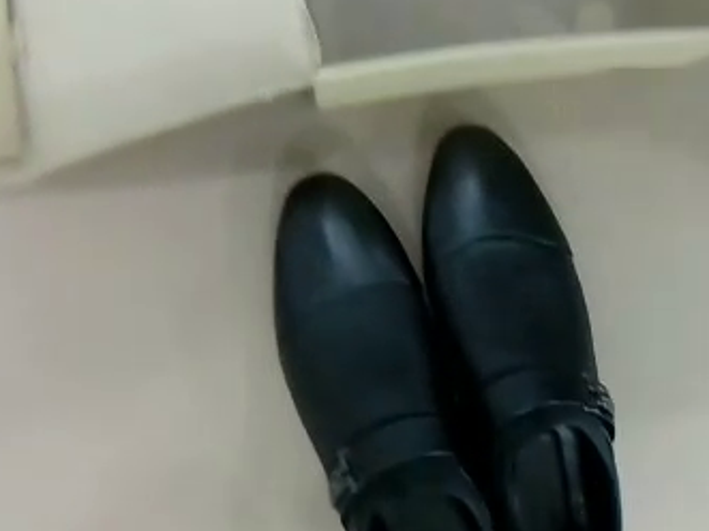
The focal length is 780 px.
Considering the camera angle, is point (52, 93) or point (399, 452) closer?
point (399, 452)

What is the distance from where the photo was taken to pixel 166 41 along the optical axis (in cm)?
35.3

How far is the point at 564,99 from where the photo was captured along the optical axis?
1.467ft

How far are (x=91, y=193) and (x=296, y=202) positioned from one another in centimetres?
12.9

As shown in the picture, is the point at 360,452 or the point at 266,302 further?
the point at 266,302

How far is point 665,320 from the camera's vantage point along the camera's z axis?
0.459 meters

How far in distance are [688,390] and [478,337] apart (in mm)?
173

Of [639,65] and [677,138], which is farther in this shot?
[677,138]

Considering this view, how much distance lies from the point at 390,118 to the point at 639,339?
8.02 inches

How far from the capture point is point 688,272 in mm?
457

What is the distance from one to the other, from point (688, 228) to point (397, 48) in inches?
8.26

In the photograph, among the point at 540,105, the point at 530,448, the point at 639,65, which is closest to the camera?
the point at 530,448

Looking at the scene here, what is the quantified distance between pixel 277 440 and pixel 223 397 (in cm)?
4.1

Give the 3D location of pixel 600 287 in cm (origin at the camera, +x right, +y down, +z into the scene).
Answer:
(14.9, 1.2, 45.7)

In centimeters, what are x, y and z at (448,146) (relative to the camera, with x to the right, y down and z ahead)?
(5.0, -6.5, 42.0)

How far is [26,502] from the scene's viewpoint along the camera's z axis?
46.0 cm

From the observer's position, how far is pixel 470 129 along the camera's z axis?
0.422 m

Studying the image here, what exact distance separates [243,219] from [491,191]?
14.3cm

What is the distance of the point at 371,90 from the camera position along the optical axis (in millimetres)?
387

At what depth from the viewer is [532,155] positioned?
1.474ft

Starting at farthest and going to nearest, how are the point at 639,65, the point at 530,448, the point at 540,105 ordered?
the point at 540,105
the point at 639,65
the point at 530,448

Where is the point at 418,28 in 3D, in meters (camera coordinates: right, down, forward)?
(0.034, -0.139, 0.441)

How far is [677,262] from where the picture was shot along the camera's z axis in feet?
1.497
